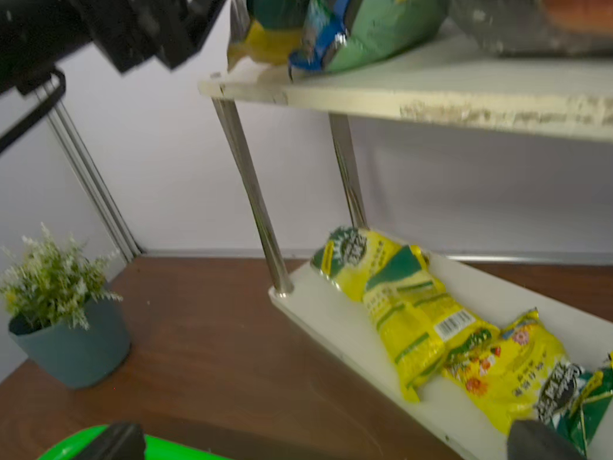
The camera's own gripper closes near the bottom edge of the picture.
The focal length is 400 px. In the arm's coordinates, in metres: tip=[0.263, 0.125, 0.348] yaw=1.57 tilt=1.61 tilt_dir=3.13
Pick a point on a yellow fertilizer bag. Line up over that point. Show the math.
Yellow fertilizer bag: at (422, 323)
Going straight down, the gripper lands: below the image
Offset right in the image ≈ 0.072 m
Offset up in the image ≈ 0.264 m
Image right, in the arm's axes = (cos(yaw), sin(yaw)) = (cos(1.57), sin(1.57)) = (0.001, 1.000)
Image up, in the arm's axes = (-sin(yaw), cos(yaw)) = (-1.000, 0.001)
Move = offset right × image right + offset up × image up = 0.072 × (0.001, 1.000) + 0.264 × (-1.000, 0.001) = (-0.264, 0.072) m
Goal = tip + move = (0.263, 0.125) + (-0.264, 0.072) = (-0.001, 0.197) m
Length of the move = √((-0.264)² + 0.072²) = 0.274 m
Lined up already (within 0.02 m)? 0.274 ≥ 0.02, so no
